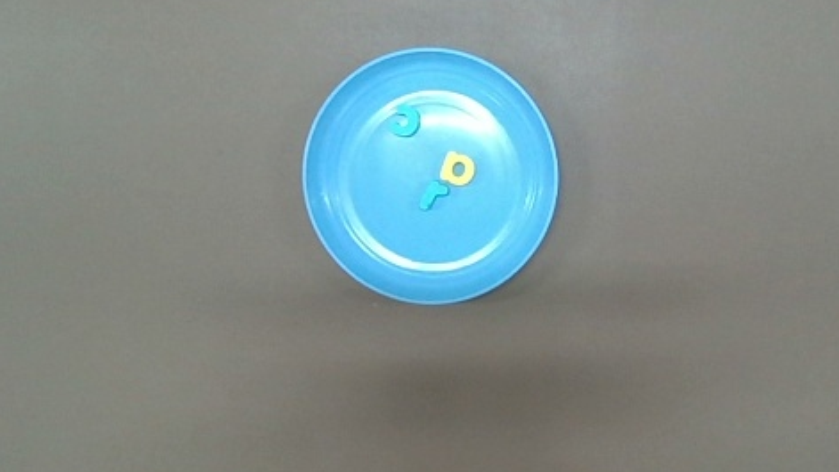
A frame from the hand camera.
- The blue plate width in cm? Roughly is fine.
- approximately 20 cm
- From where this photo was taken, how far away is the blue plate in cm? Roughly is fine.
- approximately 55 cm
